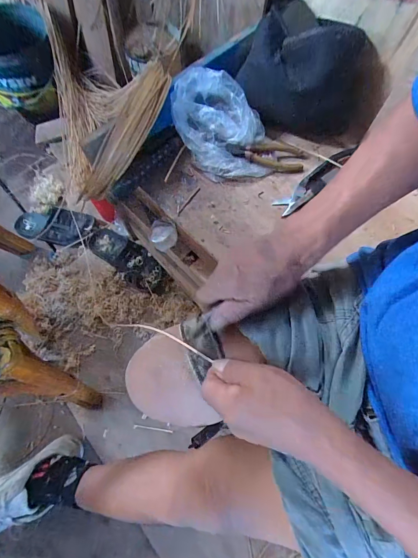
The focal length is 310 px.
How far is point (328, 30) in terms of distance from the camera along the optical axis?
51.0cm

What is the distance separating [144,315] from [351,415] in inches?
23.02

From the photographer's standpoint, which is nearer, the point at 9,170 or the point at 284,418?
the point at 284,418

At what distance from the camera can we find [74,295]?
0.815 meters

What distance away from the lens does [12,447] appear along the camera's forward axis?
682 mm

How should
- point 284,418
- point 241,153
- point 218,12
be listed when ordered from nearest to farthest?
point 284,418
point 241,153
point 218,12

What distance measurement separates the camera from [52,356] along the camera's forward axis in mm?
748

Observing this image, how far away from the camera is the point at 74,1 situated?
107.5 centimetres

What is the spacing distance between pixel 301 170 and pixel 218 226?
20.5 centimetres

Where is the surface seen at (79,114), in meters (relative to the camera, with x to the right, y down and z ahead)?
(-0.447, -0.569, 1.061)

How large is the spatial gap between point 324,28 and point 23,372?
719mm

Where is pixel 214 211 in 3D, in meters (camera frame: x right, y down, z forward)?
(0.010, -0.122, 0.561)

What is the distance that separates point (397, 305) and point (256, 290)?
12.4 cm

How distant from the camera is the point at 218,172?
583 millimetres

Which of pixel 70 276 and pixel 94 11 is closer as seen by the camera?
pixel 70 276

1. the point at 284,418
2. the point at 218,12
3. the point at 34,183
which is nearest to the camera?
the point at 284,418

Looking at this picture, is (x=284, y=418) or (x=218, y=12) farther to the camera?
(x=218, y=12)

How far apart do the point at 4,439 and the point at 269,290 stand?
73.4 cm

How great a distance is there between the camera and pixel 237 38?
61.3 cm

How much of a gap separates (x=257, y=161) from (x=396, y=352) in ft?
1.438

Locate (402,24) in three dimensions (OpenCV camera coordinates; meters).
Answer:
(0.321, -0.422, 0.510)

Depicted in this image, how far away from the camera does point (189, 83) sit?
1.900 ft

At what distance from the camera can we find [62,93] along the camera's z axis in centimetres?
112.8
